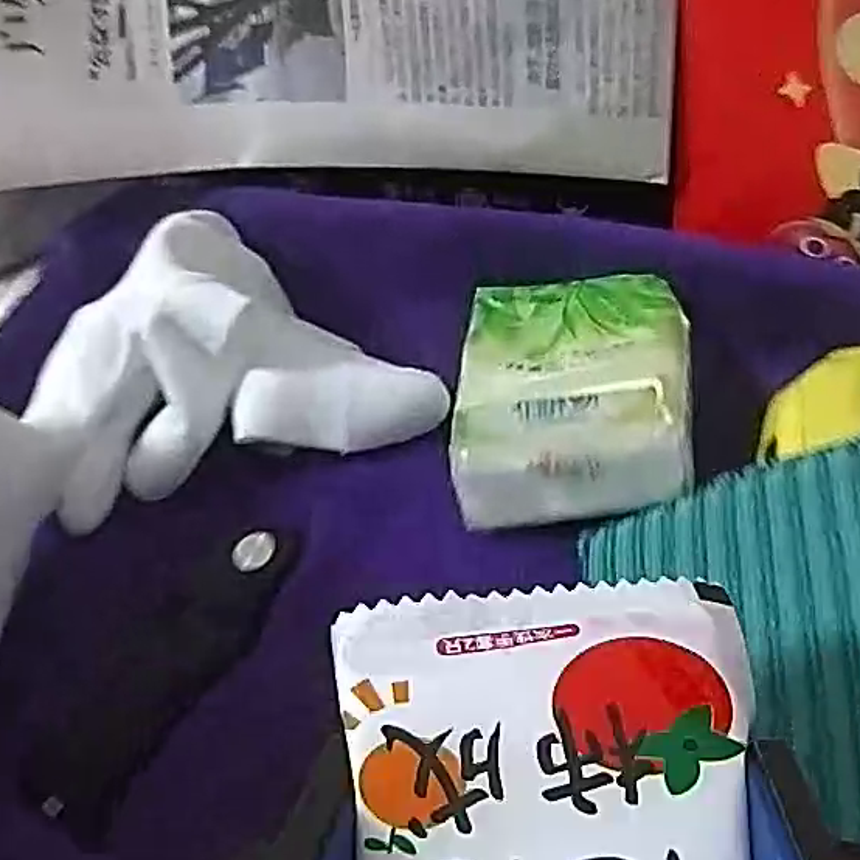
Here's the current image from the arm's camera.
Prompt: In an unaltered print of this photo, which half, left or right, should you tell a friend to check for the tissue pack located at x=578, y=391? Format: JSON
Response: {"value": "right"}

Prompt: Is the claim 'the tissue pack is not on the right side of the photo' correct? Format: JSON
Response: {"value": "no"}

